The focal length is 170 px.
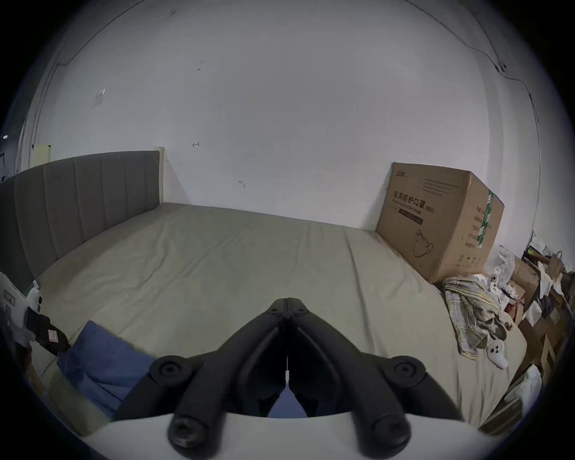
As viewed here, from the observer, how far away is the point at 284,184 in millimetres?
973

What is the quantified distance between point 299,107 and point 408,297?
41.15 inches

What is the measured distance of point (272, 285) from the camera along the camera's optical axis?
43.8 cm

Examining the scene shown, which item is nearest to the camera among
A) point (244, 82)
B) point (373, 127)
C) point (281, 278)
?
point (281, 278)

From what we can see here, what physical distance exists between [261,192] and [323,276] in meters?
0.66

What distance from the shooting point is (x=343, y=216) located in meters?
1.05

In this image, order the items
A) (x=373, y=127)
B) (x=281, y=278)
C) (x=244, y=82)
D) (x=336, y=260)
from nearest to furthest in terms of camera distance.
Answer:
(x=281, y=278), (x=336, y=260), (x=244, y=82), (x=373, y=127)

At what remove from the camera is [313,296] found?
419 millimetres

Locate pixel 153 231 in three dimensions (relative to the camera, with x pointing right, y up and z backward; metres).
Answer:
(-0.563, -0.005, -0.571)

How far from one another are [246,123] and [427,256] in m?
1.16

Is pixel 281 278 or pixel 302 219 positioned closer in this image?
pixel 281 278

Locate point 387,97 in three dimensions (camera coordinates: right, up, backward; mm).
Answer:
(649, 859, -751)

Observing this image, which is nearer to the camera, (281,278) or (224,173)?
(281,278)

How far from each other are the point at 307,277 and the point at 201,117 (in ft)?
3.46

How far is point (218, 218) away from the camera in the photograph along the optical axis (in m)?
0.83

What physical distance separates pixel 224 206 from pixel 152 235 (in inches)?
20.50

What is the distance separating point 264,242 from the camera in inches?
26.03

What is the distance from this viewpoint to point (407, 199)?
781 millimetres

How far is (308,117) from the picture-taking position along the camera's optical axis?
2.726ft

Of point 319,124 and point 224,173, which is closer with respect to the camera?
point 319,124

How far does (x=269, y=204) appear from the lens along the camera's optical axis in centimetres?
101.5

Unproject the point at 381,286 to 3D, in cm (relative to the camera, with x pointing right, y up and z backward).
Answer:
(31.1, -18.5, -49.0)

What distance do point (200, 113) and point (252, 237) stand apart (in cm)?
84.6
